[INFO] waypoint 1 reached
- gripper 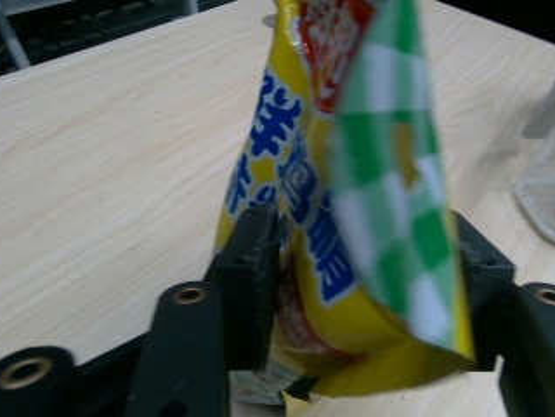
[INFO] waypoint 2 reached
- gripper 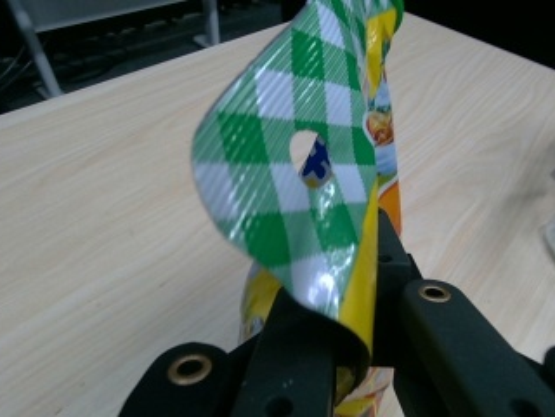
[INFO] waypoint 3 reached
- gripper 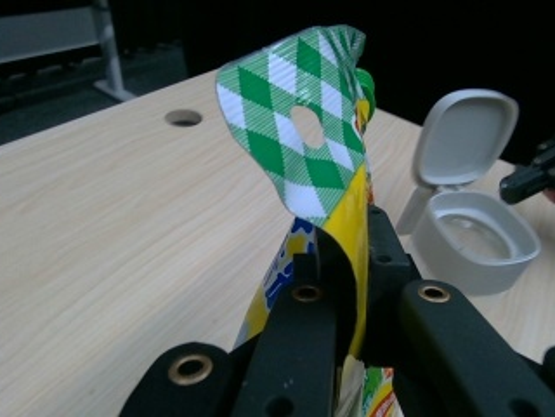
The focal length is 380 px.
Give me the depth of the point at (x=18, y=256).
About 33.3 cm
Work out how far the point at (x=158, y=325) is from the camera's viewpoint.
About 29.5 cm
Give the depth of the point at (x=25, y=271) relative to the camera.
About 32.1 cm
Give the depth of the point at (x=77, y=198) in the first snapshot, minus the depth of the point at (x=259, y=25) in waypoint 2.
-184.1 cm
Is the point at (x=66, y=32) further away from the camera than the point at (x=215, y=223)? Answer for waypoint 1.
Yes
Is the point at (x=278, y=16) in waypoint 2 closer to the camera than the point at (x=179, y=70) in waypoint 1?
No
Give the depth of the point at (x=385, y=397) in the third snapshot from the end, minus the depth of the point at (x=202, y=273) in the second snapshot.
-6.5 cm
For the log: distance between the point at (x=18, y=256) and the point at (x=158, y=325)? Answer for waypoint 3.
About 14.0 cm
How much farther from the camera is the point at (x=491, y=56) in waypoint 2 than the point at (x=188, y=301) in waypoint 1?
44.5 cm
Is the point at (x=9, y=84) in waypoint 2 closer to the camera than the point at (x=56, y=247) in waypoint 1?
No
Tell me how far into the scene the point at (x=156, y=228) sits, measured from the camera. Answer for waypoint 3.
About 37.0 cm
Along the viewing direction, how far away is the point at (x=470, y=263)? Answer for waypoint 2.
About 27.0 cm
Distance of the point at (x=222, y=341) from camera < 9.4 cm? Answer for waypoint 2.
No
